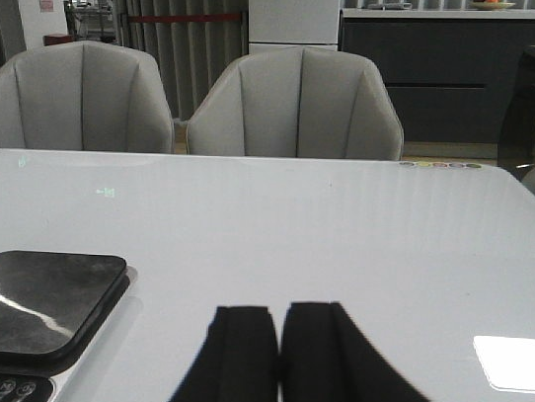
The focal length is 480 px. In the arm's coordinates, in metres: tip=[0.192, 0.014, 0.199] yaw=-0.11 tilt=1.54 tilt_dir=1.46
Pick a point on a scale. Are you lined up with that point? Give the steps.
Scale: at (32, 312)
Where the gripper would land if lowered vertically: (280, 341)
Error right in the picture ≈ -0.194 m
Error up in the picture ≈ 0.227 m
Picture right, in the arm's axes = (cos(yaw), sin(yaw)) = (cos(-0.11), sin(-0.11)) = (0.994, -0.110)
Picture up, in the arm's axes = (-sin(yaw), cos(yaw)) = (0.110, 0.994)
Move = error right × picture right + error up × picture up = -0.194 × (0.994, -0.110) + 0.227 × (0.110, 0.994) = (-0.168, 0.247) m
Target = tip + move = (0.192, 0.014) + (-0.168, 0.247) = (0.024, 0.261) m
Distance to move = √((-0.168)² + 0.247²) = 0.299 m
Lined up (within 0.02 m)? 0.299 ≥ 0.02, so no
